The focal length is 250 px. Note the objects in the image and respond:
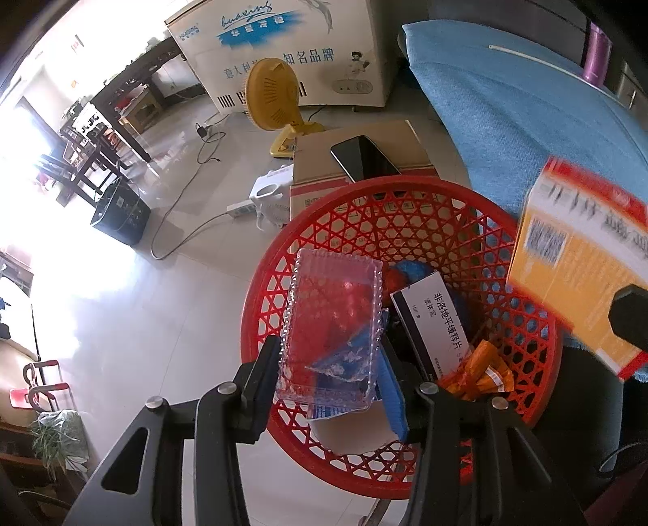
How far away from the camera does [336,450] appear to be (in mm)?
134

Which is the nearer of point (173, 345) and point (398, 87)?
point (173, 345)

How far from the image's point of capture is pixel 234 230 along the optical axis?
916 mm

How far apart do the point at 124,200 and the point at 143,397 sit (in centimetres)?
94.6

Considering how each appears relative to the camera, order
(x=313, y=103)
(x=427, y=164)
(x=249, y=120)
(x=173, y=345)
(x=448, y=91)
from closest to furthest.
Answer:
(x=448, y=91) → (x=427, y=164) → (x=173, y=345) → (x=313, y=103) → (x=249, y=120)

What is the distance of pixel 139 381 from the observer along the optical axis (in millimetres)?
798

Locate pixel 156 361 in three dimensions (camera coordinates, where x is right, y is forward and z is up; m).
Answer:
(-0.683, 0.803, -0.343)

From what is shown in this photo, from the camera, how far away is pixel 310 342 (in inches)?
3.87

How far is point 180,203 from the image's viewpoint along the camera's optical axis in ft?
3.55

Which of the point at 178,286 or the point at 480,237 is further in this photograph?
the point at 178,286

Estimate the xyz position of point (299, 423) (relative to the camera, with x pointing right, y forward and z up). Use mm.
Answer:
(-17, 153, -102)

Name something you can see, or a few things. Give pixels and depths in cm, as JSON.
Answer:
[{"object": "red lattice plastic basket", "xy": [405, 211], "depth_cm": 20.3}]

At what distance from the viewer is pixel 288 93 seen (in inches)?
31.39

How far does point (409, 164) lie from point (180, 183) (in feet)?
4.27

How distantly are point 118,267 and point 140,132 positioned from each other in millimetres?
1950

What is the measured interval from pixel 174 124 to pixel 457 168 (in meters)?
2.22

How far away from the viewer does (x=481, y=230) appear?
0.579 ft

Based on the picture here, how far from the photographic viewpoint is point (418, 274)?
0.23m
